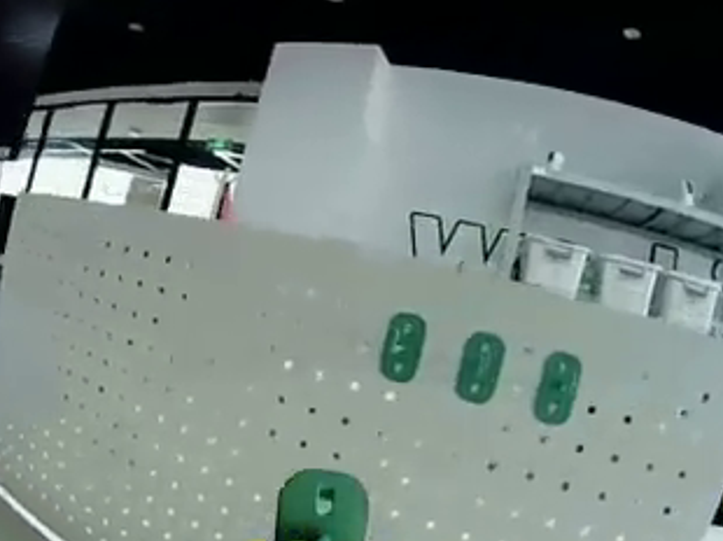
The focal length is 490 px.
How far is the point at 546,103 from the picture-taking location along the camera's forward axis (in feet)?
8.932

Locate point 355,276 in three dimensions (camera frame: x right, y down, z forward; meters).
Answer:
(-0.004, 0.004, 0.332)

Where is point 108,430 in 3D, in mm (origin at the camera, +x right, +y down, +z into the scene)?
(-227, 142, 388)

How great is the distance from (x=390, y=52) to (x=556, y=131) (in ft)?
3.806

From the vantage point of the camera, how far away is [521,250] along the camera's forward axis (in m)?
2.201

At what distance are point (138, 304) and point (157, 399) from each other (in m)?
0.083

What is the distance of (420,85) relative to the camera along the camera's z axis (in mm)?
2966

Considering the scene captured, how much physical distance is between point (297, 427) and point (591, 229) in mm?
2576

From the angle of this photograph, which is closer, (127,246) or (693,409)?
(693,409)

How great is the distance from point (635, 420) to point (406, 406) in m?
0.151

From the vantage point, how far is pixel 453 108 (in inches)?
113.51

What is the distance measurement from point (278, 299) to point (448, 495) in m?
0.179

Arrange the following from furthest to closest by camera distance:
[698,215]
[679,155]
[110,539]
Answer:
1. [679,155]
2. [698,215]
3. [110,539]

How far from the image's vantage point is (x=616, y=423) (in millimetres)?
270

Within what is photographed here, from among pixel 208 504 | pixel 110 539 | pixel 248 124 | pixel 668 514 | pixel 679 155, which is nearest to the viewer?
pixel 668 514

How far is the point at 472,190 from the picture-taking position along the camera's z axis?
2784mm

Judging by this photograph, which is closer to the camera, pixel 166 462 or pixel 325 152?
pixel 166 462

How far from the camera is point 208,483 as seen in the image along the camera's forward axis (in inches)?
13.77

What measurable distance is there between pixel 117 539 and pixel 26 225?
35.2cm

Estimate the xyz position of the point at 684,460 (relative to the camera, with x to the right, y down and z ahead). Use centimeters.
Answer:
(21.2, 11.5, 25.2)

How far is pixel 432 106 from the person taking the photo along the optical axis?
2920mm

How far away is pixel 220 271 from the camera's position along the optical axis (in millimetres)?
366

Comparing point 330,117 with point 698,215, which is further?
point 330,117
